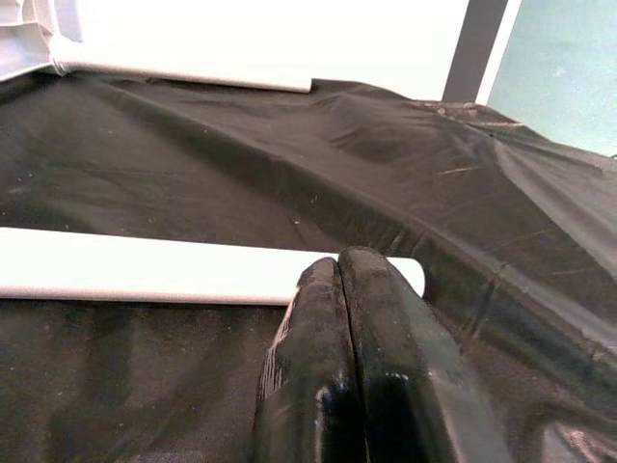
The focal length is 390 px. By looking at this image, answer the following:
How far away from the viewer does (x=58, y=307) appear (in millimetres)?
167

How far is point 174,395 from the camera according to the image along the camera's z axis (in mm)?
142

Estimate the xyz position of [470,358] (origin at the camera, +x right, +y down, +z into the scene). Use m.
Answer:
(0.075, 0.061, 0.180)

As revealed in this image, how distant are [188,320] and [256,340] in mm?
31

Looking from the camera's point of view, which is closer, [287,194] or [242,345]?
[242,345]

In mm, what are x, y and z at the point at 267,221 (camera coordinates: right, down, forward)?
(-28, -3, 261)

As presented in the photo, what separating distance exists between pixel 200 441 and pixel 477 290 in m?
0.151

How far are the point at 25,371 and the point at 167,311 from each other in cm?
5.3

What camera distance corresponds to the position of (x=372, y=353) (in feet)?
0.197

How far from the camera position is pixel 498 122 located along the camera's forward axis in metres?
0.488

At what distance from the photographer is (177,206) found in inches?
10.23

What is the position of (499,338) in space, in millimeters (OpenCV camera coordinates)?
(92, 55, 189)

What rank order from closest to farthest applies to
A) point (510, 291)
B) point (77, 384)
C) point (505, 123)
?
1. point (77, 384)
2. point (510, 291)
3. point (505, 123)

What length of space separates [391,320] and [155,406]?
0.111m

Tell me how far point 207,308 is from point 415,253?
12.9cm

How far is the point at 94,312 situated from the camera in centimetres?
16.8

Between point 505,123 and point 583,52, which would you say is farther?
point 583,52

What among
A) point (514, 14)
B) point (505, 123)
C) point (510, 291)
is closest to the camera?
point (510, 291)

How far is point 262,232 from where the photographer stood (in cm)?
24.9

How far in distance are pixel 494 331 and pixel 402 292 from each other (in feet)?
0.484

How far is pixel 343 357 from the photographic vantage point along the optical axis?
61 millimetres

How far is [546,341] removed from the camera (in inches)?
7.20

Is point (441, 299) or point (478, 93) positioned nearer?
point (441, 299)
